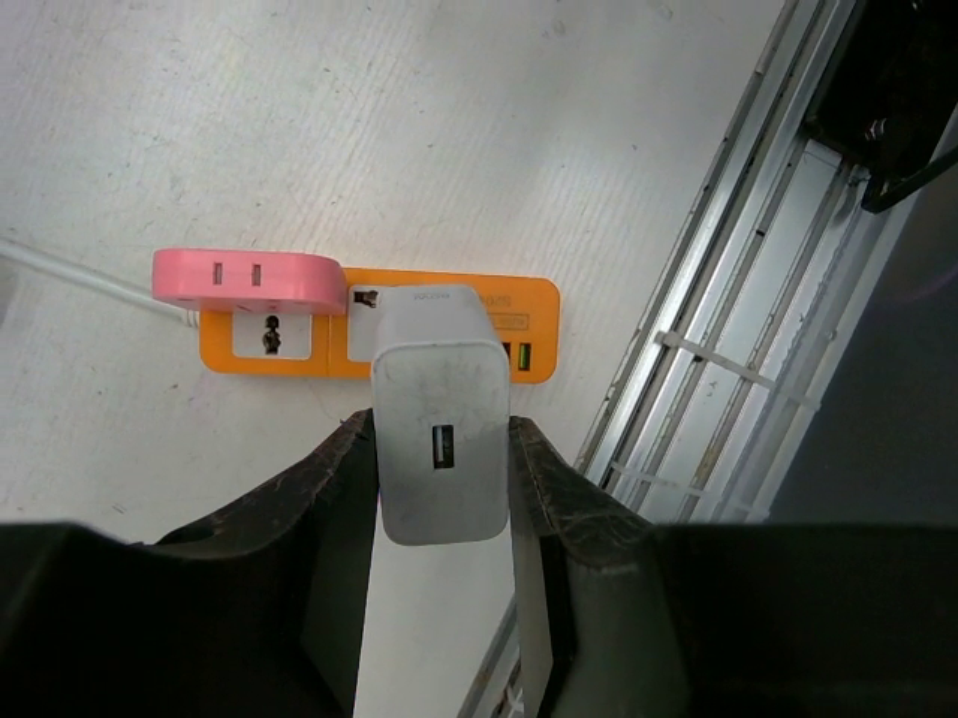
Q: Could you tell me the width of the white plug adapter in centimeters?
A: 3.1
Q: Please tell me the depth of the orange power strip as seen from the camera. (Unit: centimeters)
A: 26.9
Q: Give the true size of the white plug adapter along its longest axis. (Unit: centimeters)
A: 7.1
